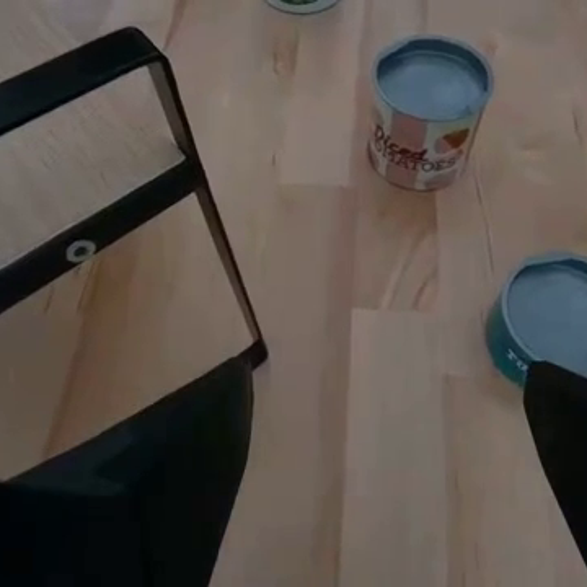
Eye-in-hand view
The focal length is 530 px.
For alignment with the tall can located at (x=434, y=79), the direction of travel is right.
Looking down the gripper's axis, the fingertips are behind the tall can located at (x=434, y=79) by 20.9 cm.
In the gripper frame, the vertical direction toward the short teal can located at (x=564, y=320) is down.
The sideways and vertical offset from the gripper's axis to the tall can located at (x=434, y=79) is 3.3 cm to the right and 7.0 cm up.
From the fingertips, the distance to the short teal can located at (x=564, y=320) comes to 16.4 cm.
